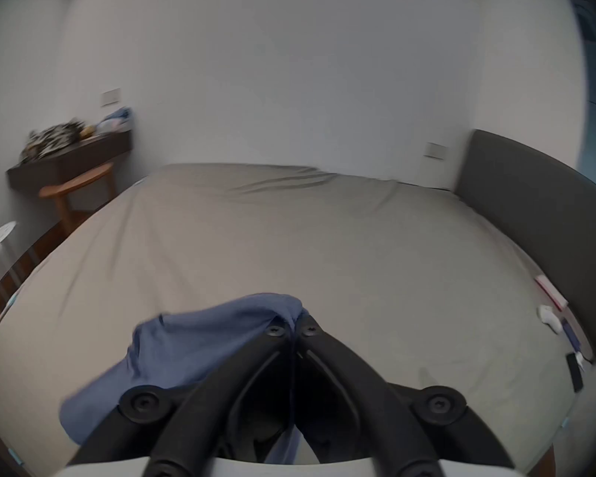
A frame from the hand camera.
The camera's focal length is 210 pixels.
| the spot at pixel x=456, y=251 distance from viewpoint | 64.7 cm |
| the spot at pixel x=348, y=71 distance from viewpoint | 87.7 cm |
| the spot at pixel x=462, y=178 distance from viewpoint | 114.9 cm |
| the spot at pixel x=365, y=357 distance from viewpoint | 33.6 cm |
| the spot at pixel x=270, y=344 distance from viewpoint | 8.3 cm |
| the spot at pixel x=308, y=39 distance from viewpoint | 77.0 cm |
